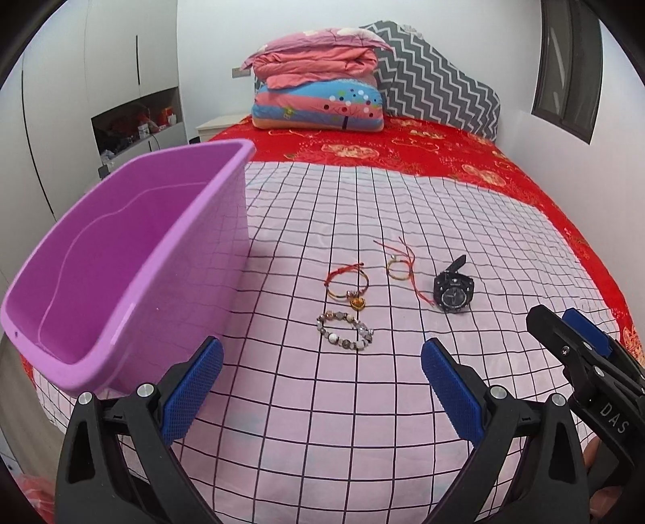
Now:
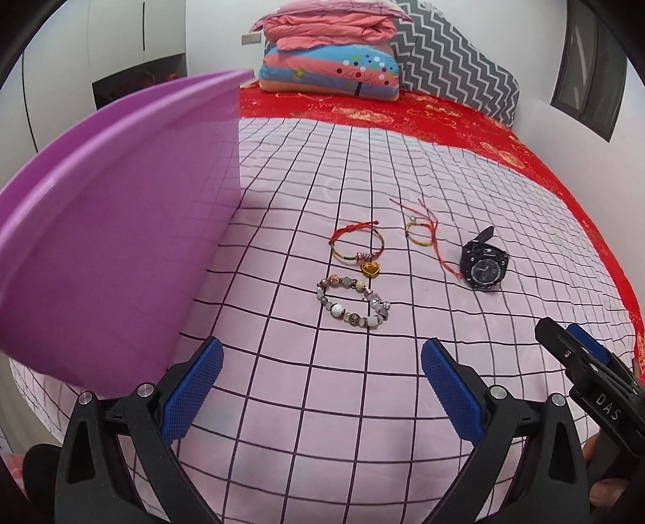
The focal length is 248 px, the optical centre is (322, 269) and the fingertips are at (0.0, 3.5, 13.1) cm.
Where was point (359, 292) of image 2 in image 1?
[349, 323]
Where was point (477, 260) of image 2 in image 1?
[445, 289]
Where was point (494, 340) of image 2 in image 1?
[462, 353]
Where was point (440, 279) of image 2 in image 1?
[415, 307]
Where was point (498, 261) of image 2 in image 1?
[464, 288]
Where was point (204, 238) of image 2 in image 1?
[225, 285]
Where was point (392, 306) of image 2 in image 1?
[375, 332]
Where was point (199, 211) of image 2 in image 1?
[218, 261]
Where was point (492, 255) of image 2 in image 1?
[457, 284]
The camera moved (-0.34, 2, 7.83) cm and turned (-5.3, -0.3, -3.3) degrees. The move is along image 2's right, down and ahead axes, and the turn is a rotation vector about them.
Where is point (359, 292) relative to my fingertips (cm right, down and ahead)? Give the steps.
Same point in image 1: (349, 323)
Lens distortion: too large to triangulate
Depth: about 25.6 cm
Right of the camera = (x - centre x) * depth / focal length = (359 - 322) * 25.6 / 248 = 3.8 cm
Down from the camera = (y - centre y) * depth / focal length = (292 - 269) * 25.6 / 248 = 2.4 cm
From the fingertips = (right, down, depth) - fingertips = (3.8, 2.4, 25.6) - (0.0, 3.5, 13.1) = (3.8, -1.1, 12.5) cm
Between the fingers? no
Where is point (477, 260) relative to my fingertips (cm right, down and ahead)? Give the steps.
Same point in image 1: (445, 289)
Lens distortion: too large to triangulate
Depth: about 25.5 cm
Right of the camera: about 18.4 cm
Down from the camera: about -1.1 cm
From the fingertips = (right, down, depth) - fingertips = (18.4, -1.1, 25.5) - (0.0, 3.5, 13.1) = (18.4, -4.6, 12.4) cm
Between the fingers? no
